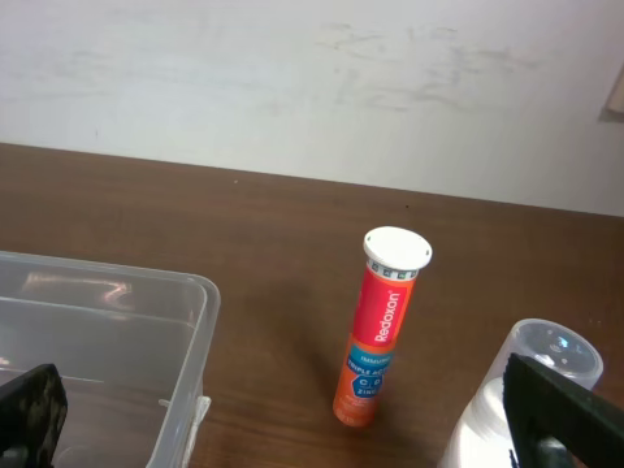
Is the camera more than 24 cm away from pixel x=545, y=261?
Yes.
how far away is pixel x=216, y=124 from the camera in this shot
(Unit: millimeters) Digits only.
594
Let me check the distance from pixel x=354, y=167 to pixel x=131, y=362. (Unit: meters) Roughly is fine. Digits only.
0.43
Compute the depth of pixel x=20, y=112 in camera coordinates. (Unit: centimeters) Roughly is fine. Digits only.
59
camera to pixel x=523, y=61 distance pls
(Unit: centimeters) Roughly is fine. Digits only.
53
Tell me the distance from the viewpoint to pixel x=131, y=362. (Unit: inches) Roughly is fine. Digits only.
10
